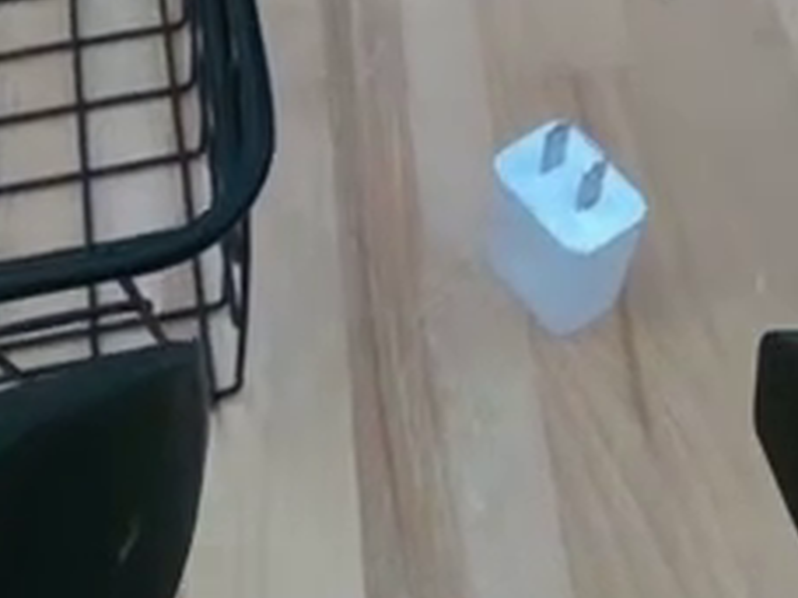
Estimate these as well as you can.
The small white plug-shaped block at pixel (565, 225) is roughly 5 cm across.
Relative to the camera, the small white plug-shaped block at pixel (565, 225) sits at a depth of 26 cm.
